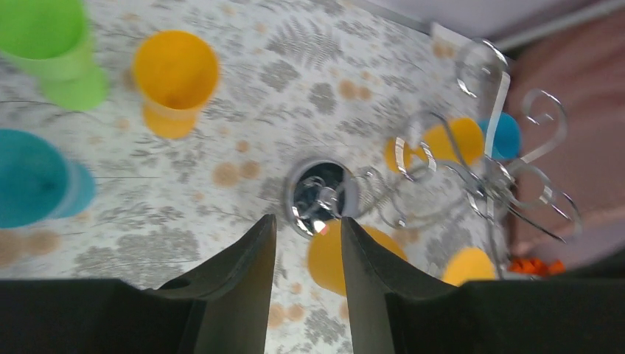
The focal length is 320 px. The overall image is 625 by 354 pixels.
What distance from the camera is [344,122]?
0.60 metres

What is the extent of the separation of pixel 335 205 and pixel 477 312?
523mm

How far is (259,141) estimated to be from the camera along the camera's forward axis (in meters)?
0.52

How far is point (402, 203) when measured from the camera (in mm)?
654

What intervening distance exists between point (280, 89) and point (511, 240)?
27.12 inches

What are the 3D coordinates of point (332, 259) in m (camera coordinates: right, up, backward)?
(0.019, -0.080, -0.324)

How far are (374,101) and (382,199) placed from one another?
19.9cm

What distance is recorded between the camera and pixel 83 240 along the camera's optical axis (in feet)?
1.33

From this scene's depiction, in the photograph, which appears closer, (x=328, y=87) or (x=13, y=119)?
(x=13, y=119)

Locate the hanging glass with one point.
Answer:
[332,258]

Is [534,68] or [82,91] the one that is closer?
[82,91]

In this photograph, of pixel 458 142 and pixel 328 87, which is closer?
pixel 458 142

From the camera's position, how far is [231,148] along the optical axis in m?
0.50

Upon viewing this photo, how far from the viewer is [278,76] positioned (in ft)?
1.80

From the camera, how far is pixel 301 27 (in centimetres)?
57.7

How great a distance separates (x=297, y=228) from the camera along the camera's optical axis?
530 millimetres

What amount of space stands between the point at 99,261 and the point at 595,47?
0.93 m

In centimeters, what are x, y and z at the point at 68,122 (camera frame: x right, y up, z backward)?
(-31.8, 7.6, -40.6)
